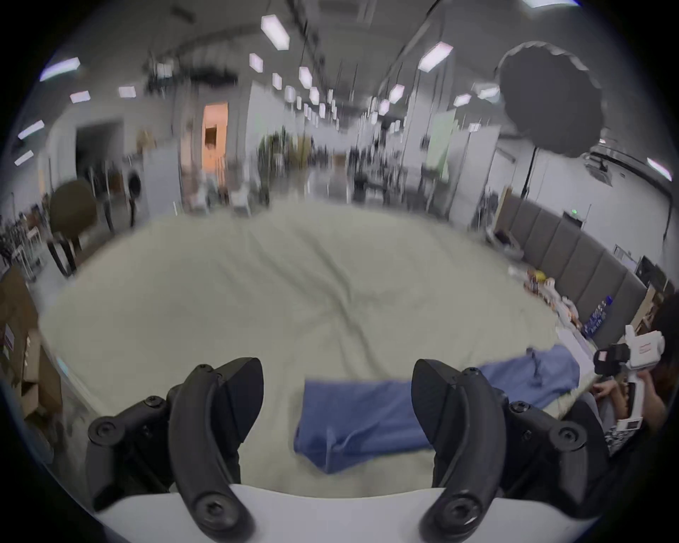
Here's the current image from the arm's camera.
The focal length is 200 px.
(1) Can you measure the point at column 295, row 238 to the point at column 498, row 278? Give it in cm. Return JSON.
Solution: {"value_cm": 77.5}
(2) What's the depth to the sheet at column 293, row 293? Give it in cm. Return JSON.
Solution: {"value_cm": 40.5}
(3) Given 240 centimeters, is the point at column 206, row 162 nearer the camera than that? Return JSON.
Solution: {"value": false}
